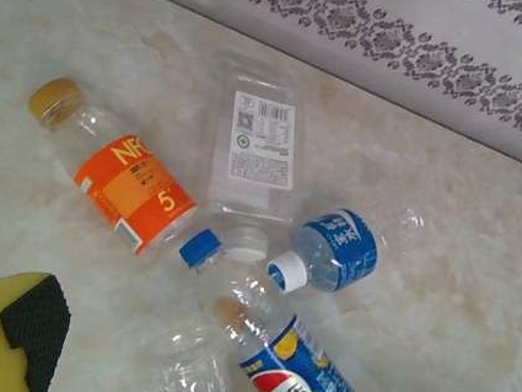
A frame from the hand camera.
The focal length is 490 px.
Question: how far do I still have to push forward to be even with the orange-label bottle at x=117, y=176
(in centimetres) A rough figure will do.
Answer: The forward offset of the orange-label bottle at x=117, y=176 from the gripper's fingertips along the approach axis is 23 cm.

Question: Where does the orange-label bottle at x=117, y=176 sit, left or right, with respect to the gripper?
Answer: To line up with the orange-label bottle at x=117, y=176, the gripper must shift left.

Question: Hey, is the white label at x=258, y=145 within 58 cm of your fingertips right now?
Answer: Yes.

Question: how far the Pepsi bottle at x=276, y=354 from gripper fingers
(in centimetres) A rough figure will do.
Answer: From the fingertips, the distance to the Pepsi bottle at x=276, y=354 comes to 29 cm.

